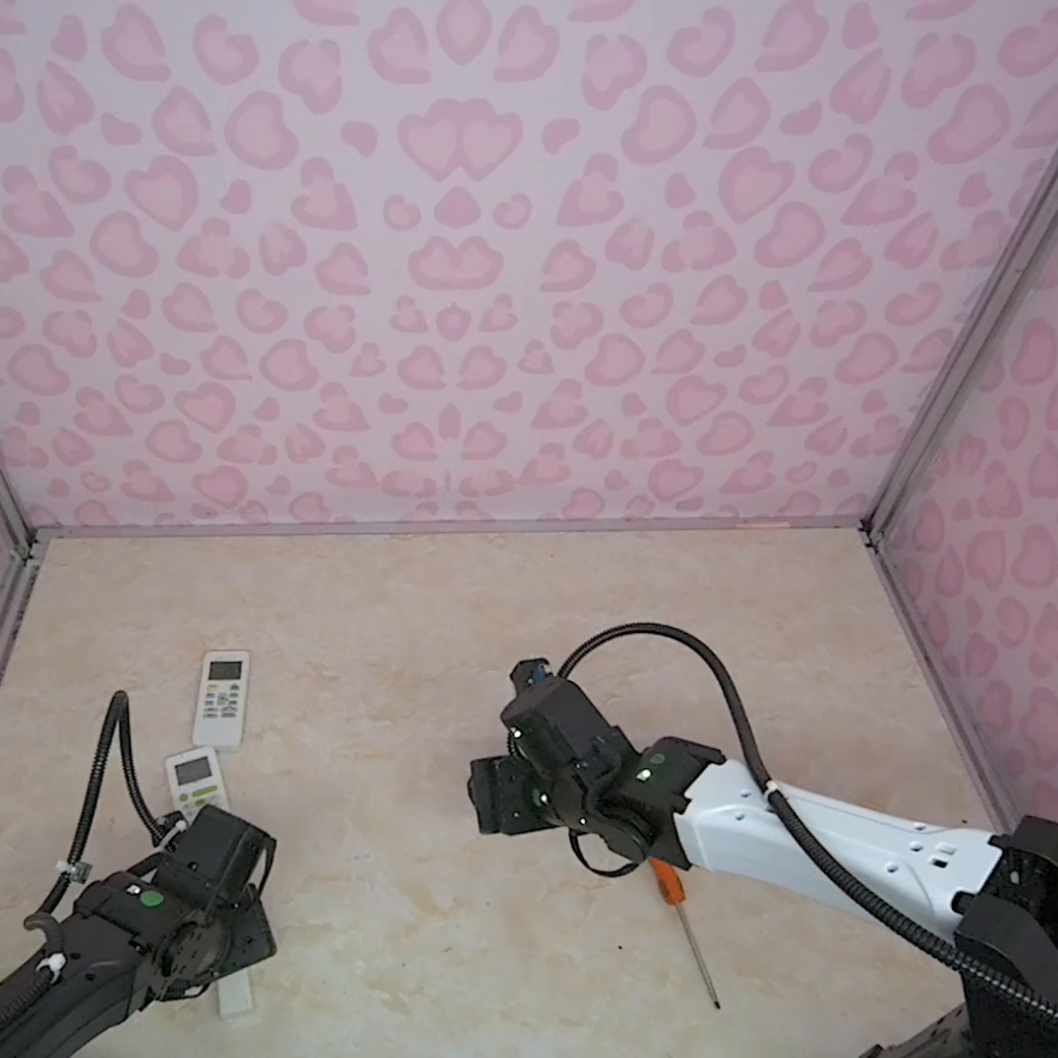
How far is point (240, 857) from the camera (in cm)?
69.7
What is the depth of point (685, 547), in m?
1.22
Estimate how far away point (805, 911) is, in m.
0.90
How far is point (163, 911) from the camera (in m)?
0.61
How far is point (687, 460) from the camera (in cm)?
119.5
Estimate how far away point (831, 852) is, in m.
0.50
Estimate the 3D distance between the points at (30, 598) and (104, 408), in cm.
26.7
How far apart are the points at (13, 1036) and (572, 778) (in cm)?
40.0
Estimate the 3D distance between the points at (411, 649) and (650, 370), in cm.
44.5
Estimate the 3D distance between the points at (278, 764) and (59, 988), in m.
0.48
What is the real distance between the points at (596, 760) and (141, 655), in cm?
63.5
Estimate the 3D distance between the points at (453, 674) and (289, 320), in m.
0.45
